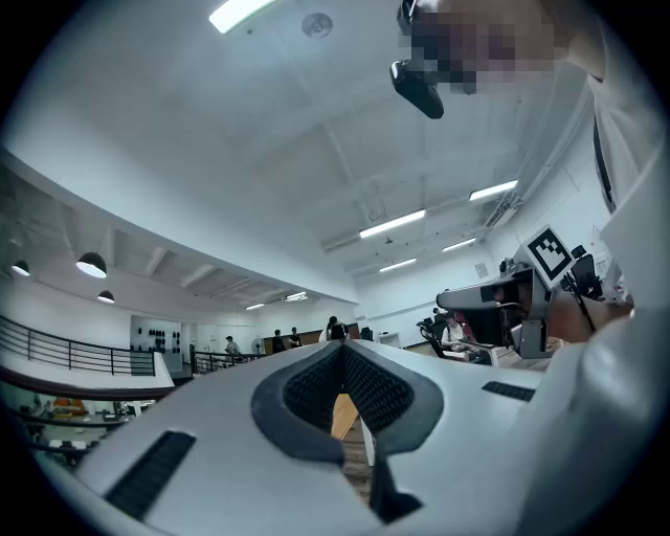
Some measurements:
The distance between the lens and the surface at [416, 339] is 5.660 m.
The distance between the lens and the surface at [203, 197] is 1.429 m.
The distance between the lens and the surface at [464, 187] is 3.299 m.
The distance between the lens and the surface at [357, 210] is 3.735 m.
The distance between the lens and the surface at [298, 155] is 2.264 m.
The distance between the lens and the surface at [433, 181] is 3.101 m.
